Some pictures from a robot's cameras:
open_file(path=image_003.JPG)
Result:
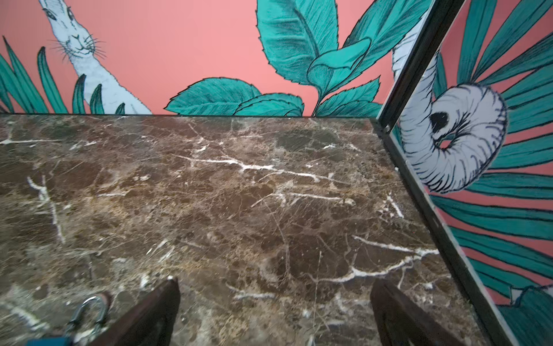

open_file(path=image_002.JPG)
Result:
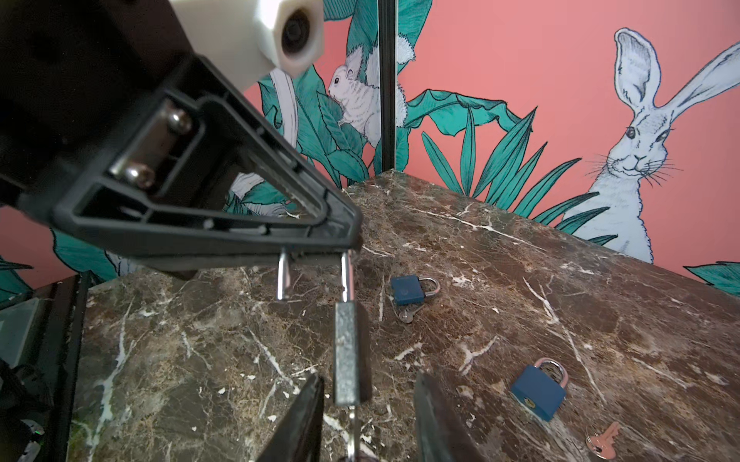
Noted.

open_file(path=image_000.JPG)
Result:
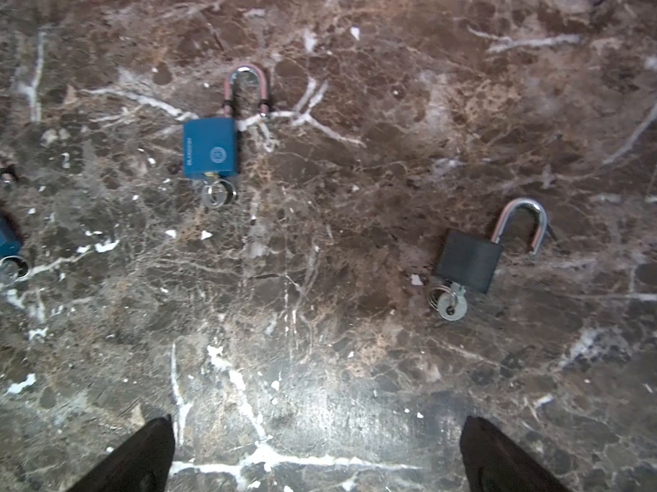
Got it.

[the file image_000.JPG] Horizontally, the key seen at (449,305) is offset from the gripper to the right.
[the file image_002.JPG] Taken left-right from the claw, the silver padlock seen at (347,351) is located 5 mm left.
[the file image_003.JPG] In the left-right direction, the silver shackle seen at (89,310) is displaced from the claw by 206 mm left.
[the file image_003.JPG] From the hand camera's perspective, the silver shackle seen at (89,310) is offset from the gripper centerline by 133 mm down.
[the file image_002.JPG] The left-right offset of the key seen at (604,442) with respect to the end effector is 212 mm right.
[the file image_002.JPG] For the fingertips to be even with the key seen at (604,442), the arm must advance 65 mm.
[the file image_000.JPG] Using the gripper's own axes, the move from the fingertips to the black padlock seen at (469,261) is 90 mm right, 15 mm up and 88 mm forward.
